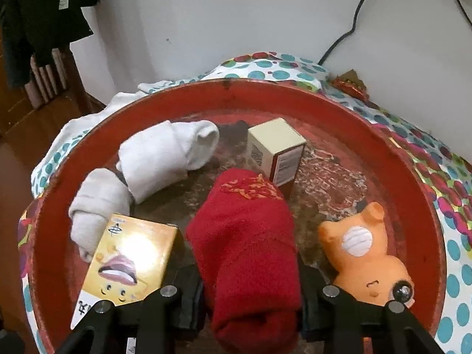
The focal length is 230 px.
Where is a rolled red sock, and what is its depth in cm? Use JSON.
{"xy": [248, 256], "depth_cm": 7.6}
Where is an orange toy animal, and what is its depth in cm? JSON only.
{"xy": [365, 256], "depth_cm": 11.5}
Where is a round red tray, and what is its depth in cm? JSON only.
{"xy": [416, 220], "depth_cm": 15.0}
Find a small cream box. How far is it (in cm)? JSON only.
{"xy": [275, 150], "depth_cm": 13.0}
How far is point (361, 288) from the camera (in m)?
0.104
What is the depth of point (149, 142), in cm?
15.3
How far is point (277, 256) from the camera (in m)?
0.077
